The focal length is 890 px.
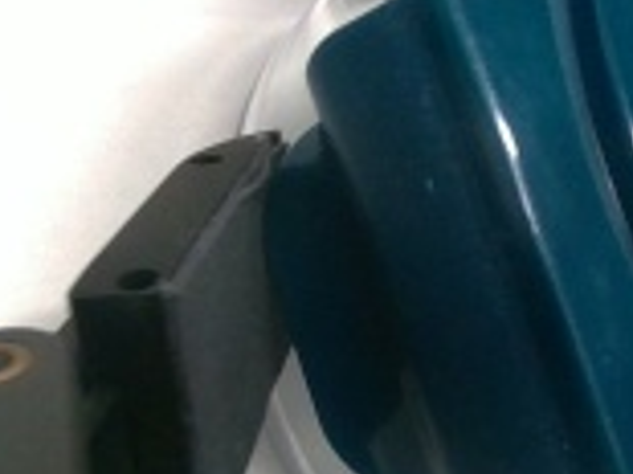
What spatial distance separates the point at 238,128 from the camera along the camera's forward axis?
0.156 metres

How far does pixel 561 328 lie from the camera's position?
73mm

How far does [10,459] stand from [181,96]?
9.2cm

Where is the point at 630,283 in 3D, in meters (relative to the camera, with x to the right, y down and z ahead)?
(0.030, 0.005, 0.082)

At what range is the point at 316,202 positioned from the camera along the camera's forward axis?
0.316 ft

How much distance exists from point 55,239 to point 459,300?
0.233 feet

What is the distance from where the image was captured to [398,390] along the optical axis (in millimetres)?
93

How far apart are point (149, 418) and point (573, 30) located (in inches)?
2.32

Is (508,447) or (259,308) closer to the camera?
(508,447)

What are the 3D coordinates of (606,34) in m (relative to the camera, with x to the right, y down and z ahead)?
(0.032, -0.022, 0.093)

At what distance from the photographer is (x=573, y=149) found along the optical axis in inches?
3.24

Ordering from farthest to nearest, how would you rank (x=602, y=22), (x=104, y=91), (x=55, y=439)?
(x=104, y=91) → (x=602, y=22) → (x=55, y=439)

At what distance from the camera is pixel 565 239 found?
0.249ft

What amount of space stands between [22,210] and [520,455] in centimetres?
8.0

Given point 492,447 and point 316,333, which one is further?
point 316,333

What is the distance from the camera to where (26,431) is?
0.234 ft

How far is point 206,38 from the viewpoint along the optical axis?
0.160 metres

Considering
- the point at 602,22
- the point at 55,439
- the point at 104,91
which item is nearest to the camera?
the point at 55,439

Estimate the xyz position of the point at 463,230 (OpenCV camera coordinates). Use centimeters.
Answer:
(1.3, -0.1, 7.5)

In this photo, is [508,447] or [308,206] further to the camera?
[308,206]

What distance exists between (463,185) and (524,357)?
1.6cm

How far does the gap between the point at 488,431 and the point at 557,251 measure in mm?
17

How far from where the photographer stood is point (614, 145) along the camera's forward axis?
0.300 feet
